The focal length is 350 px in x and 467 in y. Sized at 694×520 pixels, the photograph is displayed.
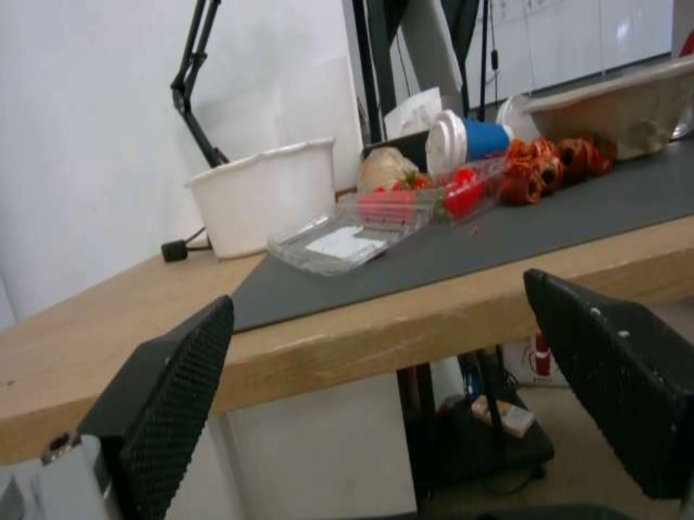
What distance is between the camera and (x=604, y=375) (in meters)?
0.081

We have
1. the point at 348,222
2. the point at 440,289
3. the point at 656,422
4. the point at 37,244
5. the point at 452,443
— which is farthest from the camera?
the point at 452,443

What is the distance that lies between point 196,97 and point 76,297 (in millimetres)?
416

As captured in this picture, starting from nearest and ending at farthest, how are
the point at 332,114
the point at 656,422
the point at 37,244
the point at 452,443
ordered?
the point at 656,422
the point at 332,114
the point at 37,244
the point at 452,443

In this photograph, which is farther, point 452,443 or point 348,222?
point 452,443

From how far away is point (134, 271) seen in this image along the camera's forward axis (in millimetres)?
625

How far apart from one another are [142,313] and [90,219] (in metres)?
0.682

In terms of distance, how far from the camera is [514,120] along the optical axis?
55.8 cm

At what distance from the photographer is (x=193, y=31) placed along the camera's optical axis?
24.39 inches

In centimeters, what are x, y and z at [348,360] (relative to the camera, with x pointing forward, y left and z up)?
(18.3, 0.1, -3.7)

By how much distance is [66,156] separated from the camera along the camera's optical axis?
0.812 meters

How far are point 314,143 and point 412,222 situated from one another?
0.195 m

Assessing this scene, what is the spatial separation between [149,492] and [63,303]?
0.571m

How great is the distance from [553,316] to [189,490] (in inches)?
42.95

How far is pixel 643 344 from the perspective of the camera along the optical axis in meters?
0.074

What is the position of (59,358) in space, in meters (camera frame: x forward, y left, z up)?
(0.269, 0.226, -0.054)

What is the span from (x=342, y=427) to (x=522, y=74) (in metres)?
2.330

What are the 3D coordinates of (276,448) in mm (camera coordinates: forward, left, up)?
(933, 195, -362)

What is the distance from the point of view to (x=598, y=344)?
0.083 meters

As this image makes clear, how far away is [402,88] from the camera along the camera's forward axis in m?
2.578

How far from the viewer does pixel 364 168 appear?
0.531m

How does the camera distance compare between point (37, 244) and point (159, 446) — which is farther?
point (37, 244)
